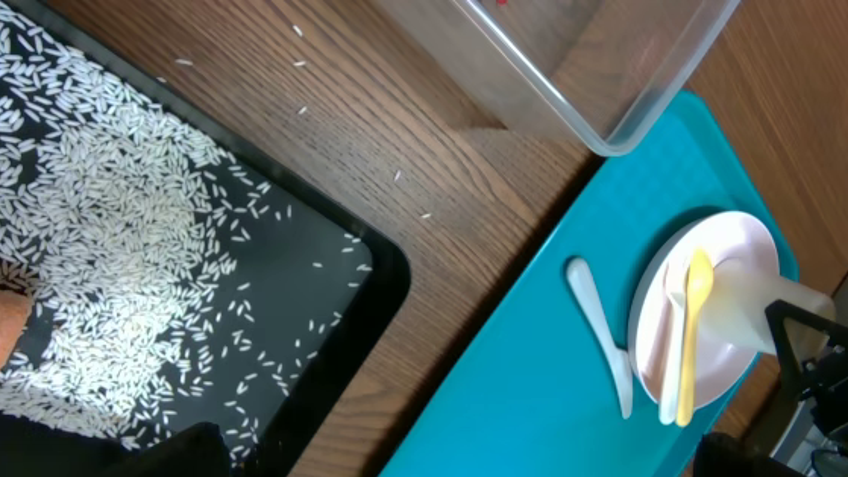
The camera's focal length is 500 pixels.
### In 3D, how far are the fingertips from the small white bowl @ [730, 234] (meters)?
roughly 0.417 m

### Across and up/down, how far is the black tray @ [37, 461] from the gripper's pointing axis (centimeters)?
It's 20.3 cm to the left and 11.1 cm down in the gripper's frame.

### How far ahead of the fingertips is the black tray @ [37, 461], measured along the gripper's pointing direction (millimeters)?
100 mm more.

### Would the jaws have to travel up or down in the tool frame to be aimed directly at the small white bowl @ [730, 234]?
It's down.

